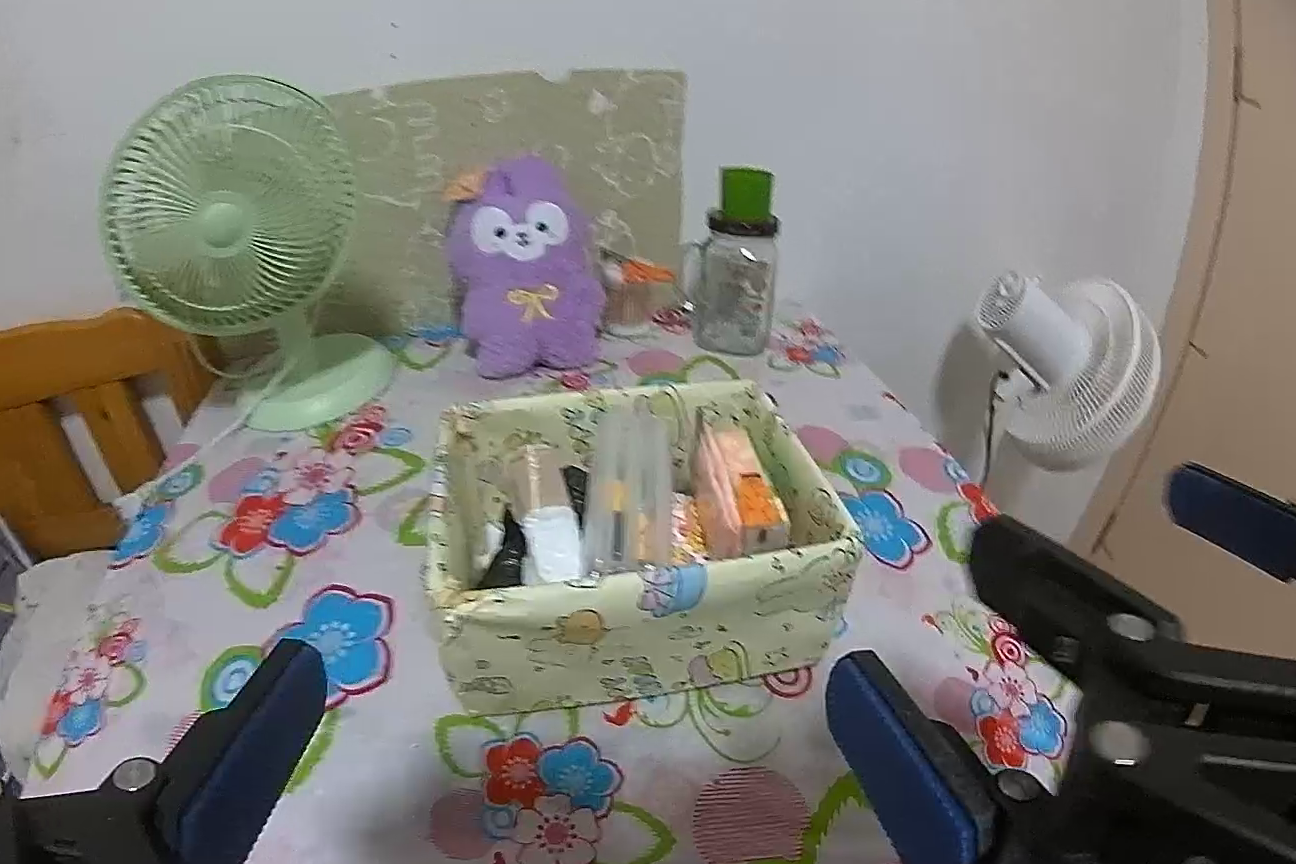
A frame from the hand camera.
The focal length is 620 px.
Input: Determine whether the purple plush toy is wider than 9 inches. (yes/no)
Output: no
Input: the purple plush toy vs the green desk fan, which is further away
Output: The purple plush toy lies farther out.
